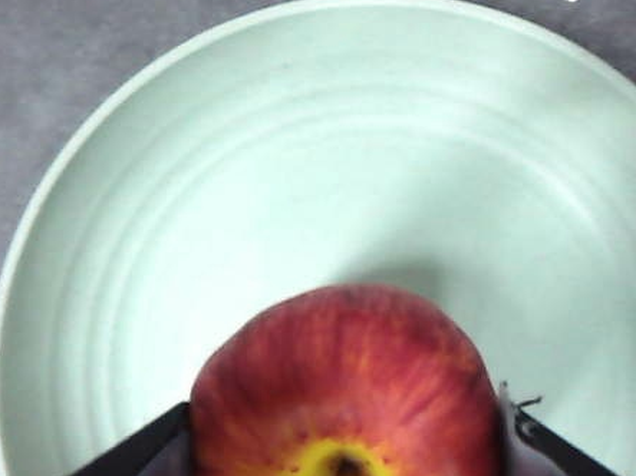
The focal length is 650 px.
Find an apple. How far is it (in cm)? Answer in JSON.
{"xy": [346, 426], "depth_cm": 11.3}
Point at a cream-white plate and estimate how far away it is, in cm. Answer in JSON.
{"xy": [432, 146], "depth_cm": 18.6}
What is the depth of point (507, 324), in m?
0.186
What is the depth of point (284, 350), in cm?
11.6
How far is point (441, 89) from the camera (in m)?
0.180
